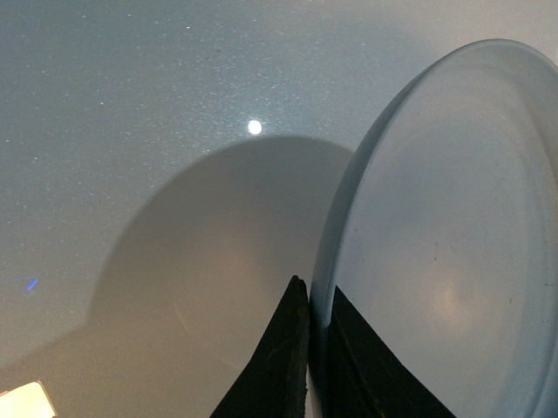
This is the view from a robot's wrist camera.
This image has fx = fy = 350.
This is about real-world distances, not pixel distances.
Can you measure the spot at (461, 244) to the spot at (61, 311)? 0.163 metres
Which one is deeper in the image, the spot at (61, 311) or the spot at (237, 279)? the spot at (237, 279)
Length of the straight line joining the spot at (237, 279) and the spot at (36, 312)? 0.081 metres
